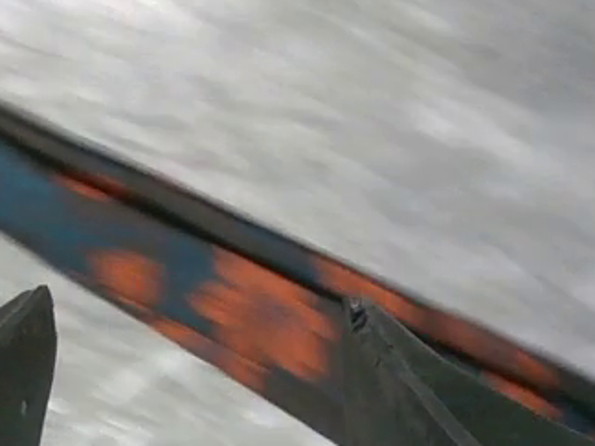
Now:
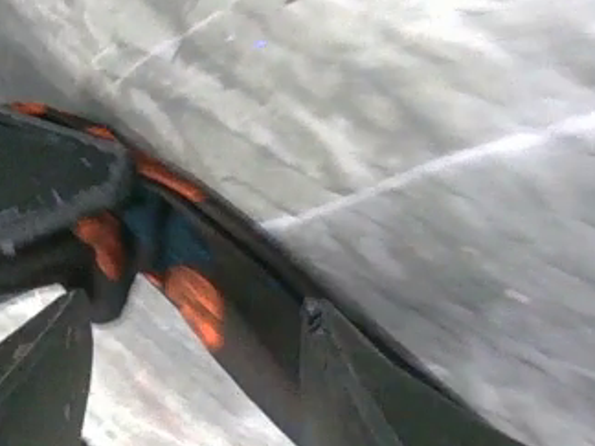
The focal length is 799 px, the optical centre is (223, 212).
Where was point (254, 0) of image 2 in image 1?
out of view
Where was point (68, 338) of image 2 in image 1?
on the gripper
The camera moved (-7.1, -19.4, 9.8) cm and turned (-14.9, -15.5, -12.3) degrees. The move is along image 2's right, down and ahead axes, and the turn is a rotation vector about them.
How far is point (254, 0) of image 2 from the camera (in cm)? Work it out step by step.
Match in image 1: out of view, so can't triangulate
Depth ≈ 13.1 cm
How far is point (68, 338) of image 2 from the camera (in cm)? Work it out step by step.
Match in image 1: it moves with the camera, so can't triangulate
Depth ≈ 12.6 cm
